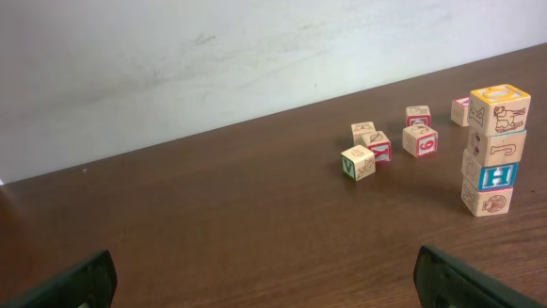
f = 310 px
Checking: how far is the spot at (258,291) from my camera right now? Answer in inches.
approx. 11.2 in
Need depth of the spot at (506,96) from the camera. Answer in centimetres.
approx. 24.4 cm
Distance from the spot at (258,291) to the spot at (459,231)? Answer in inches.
approx. 7.8 in
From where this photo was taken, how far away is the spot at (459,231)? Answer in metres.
approx. 0.291 m
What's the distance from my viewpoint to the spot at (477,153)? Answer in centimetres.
approx. 27.5 cm
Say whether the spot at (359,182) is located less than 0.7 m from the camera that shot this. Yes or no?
yes
